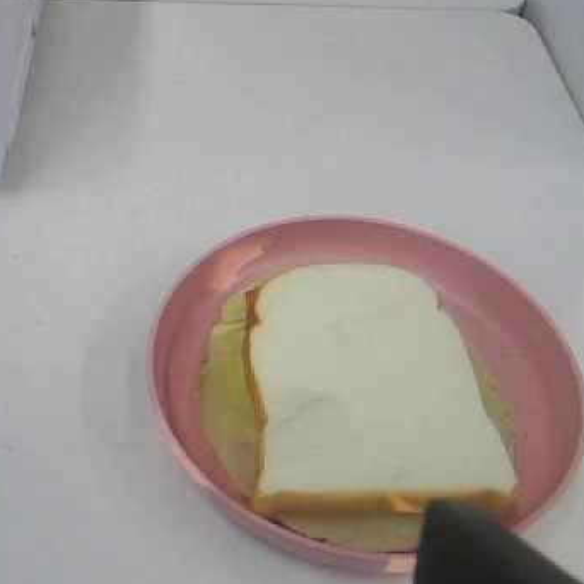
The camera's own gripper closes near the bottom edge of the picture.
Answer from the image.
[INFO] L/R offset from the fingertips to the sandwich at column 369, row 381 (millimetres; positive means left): -94
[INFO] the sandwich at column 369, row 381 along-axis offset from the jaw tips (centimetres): 25
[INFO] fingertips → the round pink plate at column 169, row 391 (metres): 0.30
